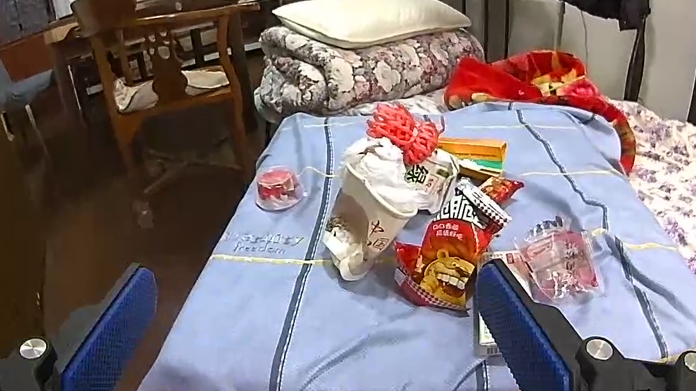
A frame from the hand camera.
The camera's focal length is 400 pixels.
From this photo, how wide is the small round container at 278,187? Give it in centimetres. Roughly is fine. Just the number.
5

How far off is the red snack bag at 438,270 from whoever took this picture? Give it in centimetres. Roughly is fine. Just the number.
29

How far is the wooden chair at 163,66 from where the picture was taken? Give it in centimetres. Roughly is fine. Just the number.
105

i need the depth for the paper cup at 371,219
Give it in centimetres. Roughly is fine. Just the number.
30

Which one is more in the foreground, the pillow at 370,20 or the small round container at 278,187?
small round container

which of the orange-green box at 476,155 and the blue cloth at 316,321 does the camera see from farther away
orange-green box

